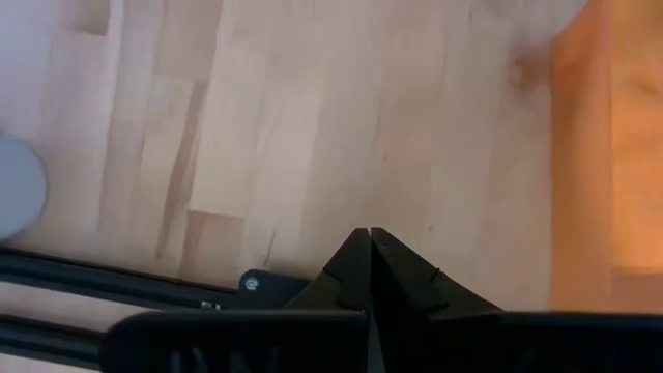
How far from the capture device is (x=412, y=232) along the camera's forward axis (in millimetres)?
265

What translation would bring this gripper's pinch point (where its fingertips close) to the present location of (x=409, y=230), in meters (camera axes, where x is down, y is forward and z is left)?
(0.013, 0.156, -0.049)

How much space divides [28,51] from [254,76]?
0.192 meters

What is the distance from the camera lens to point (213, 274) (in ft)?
0.886

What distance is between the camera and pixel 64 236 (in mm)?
274

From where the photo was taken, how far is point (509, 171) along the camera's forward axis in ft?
0.866

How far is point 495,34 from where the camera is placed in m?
0.266

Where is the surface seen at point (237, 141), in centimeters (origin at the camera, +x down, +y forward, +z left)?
(-3.9, 27.1, 7.8)

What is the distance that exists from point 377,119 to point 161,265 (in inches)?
8.33

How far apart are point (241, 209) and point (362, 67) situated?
5.89 inches

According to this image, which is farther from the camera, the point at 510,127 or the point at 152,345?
the point at 510,127

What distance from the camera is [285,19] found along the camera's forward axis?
271 millimetres

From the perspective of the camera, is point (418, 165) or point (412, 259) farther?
point (418, 165)

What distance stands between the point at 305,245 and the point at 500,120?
0.184 meters

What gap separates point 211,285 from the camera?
270 millimetres

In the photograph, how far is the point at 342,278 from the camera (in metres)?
0.072

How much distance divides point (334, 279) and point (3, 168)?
1.010 ft

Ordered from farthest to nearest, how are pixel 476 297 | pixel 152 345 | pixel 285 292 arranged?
pixel 285 292 > pixel 476 297 > pixel 152 345

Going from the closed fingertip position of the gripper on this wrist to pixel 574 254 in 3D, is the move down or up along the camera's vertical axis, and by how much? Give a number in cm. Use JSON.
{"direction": "down", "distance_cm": 2.9}

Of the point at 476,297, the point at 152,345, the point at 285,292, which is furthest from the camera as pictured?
the point at 285,292

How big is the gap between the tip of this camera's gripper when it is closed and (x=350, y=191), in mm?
159

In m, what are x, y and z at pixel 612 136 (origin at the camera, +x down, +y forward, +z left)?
(-0.035, 0.220, -0.185)

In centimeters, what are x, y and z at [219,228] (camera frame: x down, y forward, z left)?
(3.1, 27.0, 9.3)

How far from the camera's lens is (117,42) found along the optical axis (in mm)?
275

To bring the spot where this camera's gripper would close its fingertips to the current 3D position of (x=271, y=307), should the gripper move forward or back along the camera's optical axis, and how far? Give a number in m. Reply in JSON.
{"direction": "forward", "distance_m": 0.138}

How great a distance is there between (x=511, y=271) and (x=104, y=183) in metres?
0.337

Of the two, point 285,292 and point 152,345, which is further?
point 285,292
